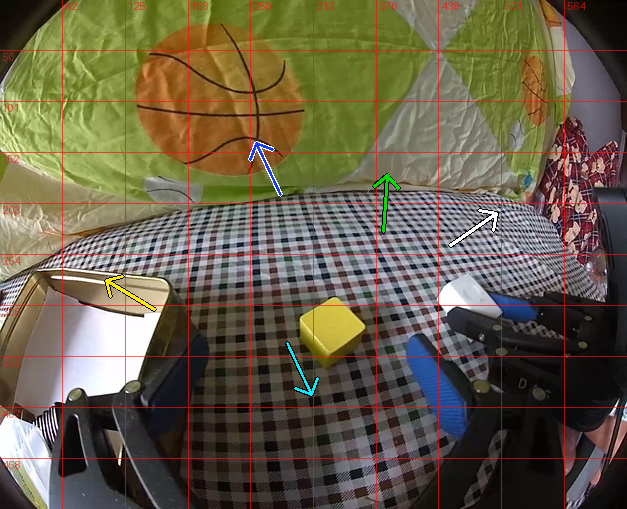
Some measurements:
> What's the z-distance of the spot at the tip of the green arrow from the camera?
0.276 m
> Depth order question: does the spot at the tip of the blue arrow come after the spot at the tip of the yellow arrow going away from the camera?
Yep
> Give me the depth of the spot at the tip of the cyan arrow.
0.125 m
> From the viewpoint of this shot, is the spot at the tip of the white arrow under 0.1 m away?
Nope
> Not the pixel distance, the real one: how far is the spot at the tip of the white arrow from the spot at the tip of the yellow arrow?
0.483 m
